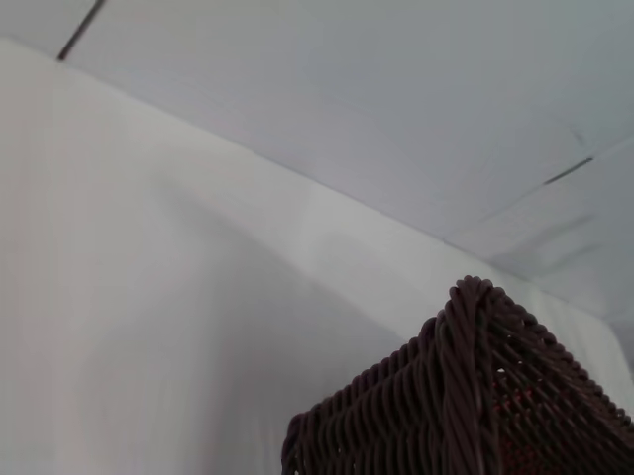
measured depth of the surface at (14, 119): 31 centimetres
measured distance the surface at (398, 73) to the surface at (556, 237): 30 centimetres
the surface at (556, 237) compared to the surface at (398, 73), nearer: the surface at (398, 73)
